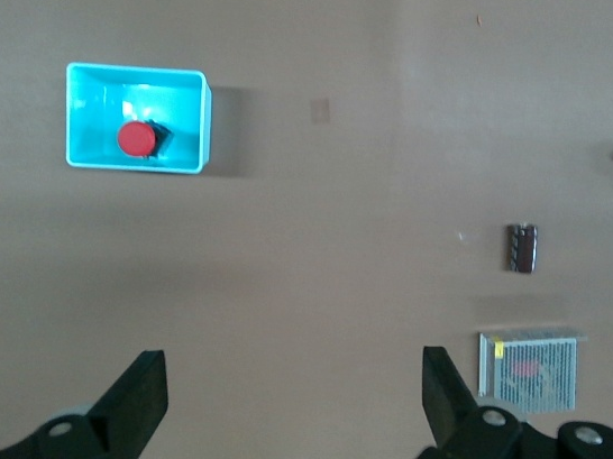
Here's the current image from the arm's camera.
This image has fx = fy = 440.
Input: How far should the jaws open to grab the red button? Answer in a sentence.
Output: The real width of the red button is roughly 1.5 inches.
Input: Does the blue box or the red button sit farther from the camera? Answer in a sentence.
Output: Ranking the blue box and the red button by depth, the farther comes out as the blue box.
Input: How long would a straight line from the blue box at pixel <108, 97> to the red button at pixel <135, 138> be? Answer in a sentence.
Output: distance from the blue box at pixel <108, 97> to the red button at pixel <135, 138> is roughly 4.4 inches
